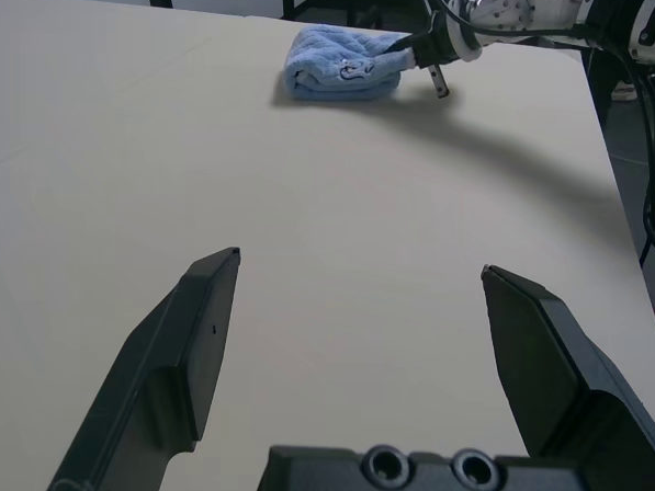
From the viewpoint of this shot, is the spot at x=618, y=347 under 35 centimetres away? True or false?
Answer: true
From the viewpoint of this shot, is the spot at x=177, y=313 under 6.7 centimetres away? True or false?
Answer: false
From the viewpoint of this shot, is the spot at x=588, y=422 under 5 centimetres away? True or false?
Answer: false
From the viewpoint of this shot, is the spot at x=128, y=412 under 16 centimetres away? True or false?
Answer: true
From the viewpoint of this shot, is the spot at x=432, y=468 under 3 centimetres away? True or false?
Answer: false
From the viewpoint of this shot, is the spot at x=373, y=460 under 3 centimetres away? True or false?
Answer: false
